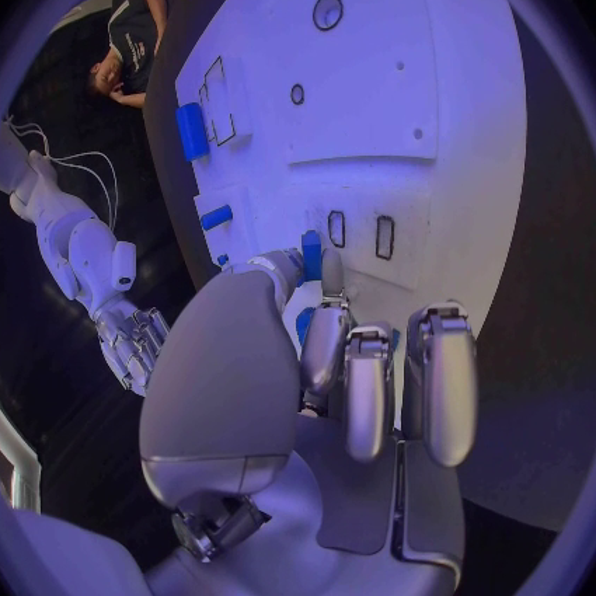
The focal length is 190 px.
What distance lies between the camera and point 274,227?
19.7 centimetres

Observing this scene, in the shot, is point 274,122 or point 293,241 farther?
point 293,241

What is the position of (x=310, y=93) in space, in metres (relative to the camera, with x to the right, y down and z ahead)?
(0.009, -0.112, 0.101)

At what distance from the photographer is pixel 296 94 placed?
0.107 m

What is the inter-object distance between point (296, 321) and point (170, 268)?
3.521 feet

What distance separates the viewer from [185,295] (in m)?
1.102

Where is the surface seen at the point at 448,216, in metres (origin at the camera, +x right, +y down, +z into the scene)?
(0.088, -0.039, 0.088)

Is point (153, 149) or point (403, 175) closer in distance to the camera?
point (403, 175)

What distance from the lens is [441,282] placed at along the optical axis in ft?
0.347

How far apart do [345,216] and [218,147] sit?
184mm

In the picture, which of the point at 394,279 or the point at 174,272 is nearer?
the point at 394,279

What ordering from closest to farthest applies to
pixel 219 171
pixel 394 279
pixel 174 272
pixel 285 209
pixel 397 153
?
pixel 397 153 < pixel 394 279 < pixel 285 209 < pixel 219 171 < pixel 174 272

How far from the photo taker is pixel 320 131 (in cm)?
11.1

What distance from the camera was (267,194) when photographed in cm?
18.2

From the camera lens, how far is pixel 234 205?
8.20 inches

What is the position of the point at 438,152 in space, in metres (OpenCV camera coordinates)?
(0.078, -0.065, 0.077)

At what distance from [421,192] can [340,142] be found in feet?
0.185

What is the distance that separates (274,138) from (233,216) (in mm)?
99

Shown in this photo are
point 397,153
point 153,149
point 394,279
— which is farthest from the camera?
point 153,149

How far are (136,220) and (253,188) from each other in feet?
3.210

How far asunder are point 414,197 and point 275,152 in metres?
0.120

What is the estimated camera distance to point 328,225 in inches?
5.59

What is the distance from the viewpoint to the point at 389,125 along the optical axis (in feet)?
0.273
